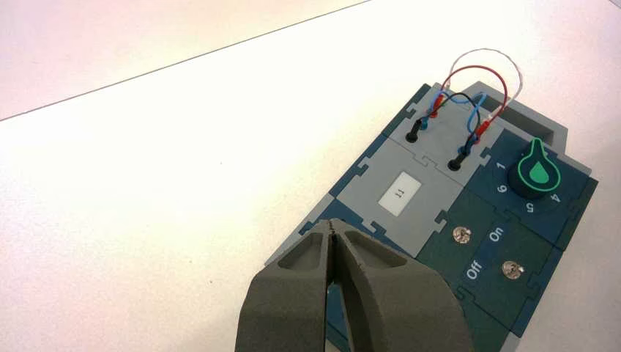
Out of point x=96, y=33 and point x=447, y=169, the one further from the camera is point x=96, y=33.
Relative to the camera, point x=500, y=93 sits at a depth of 40.0 centimetres.
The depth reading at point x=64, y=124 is 50.1 centimetres.
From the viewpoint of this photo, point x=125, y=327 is 37.2 centimetres away.
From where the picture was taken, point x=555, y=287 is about 38.3 centimetres away.
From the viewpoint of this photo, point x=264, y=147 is 47.6 centimetres away.
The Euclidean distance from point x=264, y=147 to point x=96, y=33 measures 41.8 centimetres.
